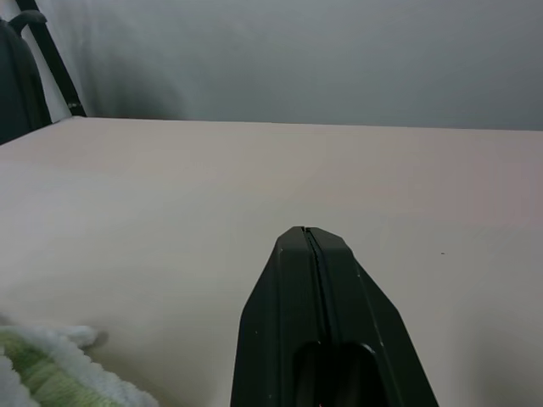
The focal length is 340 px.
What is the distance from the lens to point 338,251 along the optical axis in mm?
75

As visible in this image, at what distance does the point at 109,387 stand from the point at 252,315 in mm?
136

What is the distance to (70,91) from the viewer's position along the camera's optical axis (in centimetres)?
83.1

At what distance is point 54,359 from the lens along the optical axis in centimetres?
16.8

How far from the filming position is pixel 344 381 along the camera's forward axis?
62 millimetres

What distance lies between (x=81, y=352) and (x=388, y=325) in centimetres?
17.7

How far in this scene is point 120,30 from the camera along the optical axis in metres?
0.807

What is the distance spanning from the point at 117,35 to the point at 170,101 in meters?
0.202

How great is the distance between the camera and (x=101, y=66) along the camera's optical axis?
85.4 cm

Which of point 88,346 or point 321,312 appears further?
point 88,346

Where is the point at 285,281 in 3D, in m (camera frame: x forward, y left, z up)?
(0.067, -0.004, -0.015)

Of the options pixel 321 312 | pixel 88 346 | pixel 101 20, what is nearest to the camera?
pixel 321 312

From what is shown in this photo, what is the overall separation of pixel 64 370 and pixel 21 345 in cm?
2.9

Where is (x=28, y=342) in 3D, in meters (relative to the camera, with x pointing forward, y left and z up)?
(0.174, 0.125, -0.072)

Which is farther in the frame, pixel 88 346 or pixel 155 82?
pixel 155 82

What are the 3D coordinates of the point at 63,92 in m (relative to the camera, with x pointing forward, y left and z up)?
(0.822, 0.505, 0.276)

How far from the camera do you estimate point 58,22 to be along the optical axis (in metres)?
0.842

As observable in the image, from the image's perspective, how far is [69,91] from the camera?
0.829 meters

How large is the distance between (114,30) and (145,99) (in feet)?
0.568

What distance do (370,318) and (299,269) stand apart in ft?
0.054

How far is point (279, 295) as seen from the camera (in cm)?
6.4

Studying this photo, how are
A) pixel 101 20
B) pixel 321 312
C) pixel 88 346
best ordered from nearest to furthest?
pixel 321 312 < pixel 88 346 < pixel 101 20
